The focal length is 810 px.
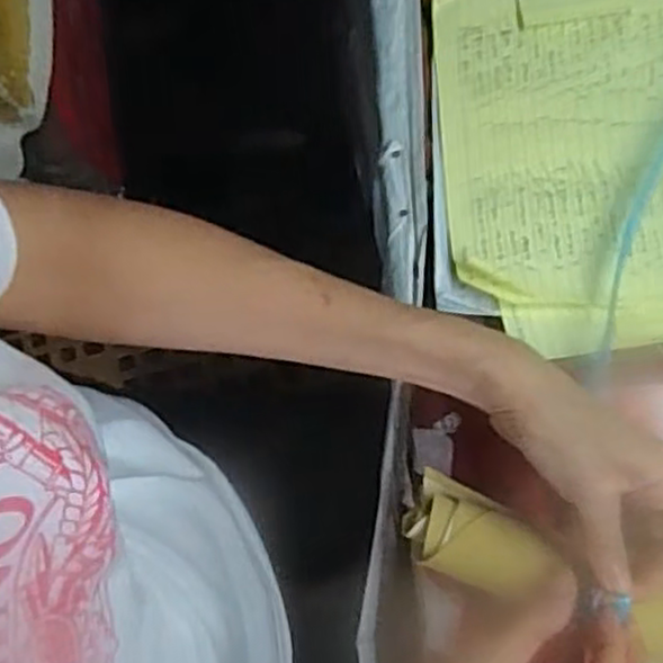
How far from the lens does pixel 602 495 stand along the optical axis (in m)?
0.33

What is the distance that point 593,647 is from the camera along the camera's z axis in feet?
1.09

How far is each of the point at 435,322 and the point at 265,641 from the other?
0.711ft

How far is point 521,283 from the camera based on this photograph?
460 mm

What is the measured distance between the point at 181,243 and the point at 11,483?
0.12 m

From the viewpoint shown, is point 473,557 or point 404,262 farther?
point 404,262

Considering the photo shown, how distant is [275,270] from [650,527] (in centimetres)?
21.3

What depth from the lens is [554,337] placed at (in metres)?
0.45

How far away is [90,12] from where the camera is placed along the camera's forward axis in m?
1.22

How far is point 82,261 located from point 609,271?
28.9 centimetres

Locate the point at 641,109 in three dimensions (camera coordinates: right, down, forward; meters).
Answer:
(0.196, -0.139, 0.501)

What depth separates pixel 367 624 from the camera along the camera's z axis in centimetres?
44.4

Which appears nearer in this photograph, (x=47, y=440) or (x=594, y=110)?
(x=47, y=440)

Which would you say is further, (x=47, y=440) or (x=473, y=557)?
(x=473, y=557)

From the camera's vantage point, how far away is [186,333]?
1.224 feet

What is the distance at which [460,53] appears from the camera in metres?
0.51

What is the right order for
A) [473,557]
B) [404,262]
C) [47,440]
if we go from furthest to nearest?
1. [404,262]
2. [473,557]
3. [47,440]

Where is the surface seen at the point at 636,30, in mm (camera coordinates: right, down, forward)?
(196, -191, 511)

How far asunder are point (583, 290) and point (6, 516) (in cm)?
32.5

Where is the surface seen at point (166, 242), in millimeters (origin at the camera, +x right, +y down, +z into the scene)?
(-70, -37, 355)

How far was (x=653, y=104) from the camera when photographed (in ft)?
1.65

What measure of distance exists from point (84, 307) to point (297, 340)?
9.2 centimetres

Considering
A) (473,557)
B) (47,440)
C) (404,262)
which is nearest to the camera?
(47,440)
